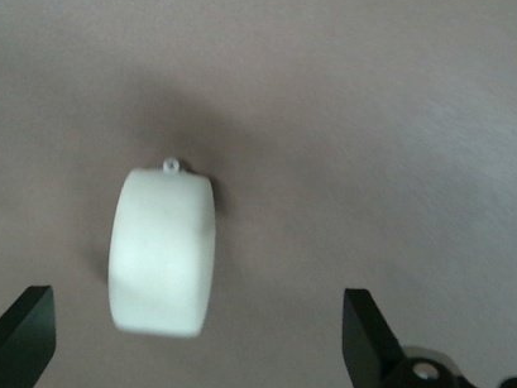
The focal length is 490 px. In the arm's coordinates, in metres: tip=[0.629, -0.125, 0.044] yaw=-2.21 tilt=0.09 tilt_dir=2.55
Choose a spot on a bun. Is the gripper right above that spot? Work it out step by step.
Bun: at (162, 253)
Going straight down, the gripper lands at: (199, 302)
Error right in the picture ≈ -0.012 m
Error up in the picture ≈ 0.020 m
Picture right, in the arm's axes = (cos(yaw), sin(yaw)) = (cos(-2.21), sin(-2.21)) = (-0.597, -0.803)
Picture up, in the arm's axes = (-sin(yaw), cos(yaw)) = (0.803, -0.597)
Move = error right × picture right + error up × picture up = -0.012 × (-0.597, -0.803) + 0.020 × (0.803, -0.597) = (0.023, -0.002) m
Goal = tip + move = (0.629, -0.125) + (0.023, -0.002) = (0.652, -0.127) m
Length of the move = √(0.023² + (-0.002)²) = 0.023 m
Lined up (within 0.02 m)? 0.023 ≥ 0.02, so no
